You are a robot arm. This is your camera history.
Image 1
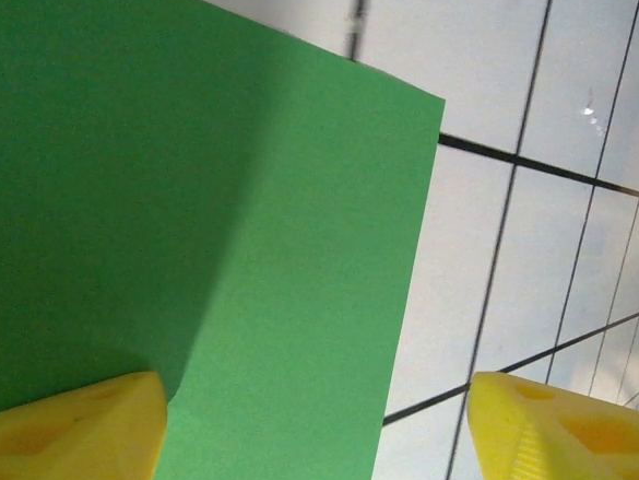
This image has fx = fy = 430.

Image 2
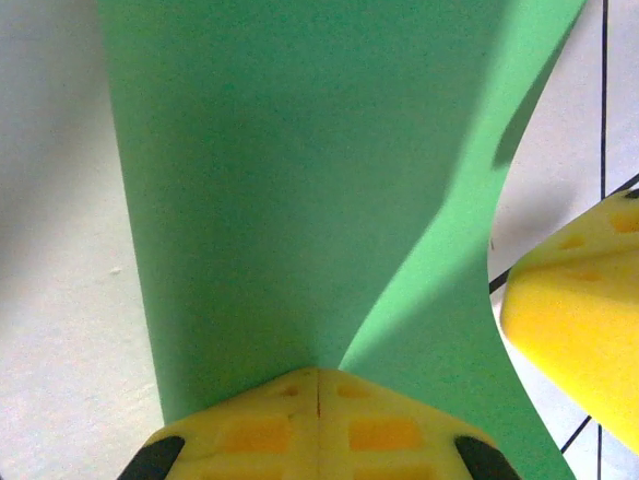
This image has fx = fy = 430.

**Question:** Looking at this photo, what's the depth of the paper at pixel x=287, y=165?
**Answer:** About 3.1 inches.

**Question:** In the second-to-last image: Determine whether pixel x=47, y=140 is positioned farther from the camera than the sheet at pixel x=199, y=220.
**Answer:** Nope.

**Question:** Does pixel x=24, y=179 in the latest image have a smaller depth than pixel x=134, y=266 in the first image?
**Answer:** Yep.

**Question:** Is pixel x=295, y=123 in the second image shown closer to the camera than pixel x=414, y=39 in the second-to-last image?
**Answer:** Yep.

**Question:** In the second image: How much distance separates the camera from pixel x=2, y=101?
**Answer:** About 2.1 inches.

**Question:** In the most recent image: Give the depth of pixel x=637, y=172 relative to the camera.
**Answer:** About 7.5 inches.

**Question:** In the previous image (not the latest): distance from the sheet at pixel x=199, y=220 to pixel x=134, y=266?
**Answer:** About 0.6 inches.

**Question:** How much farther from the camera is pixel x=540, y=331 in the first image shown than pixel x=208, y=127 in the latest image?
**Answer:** 6.7 inches.

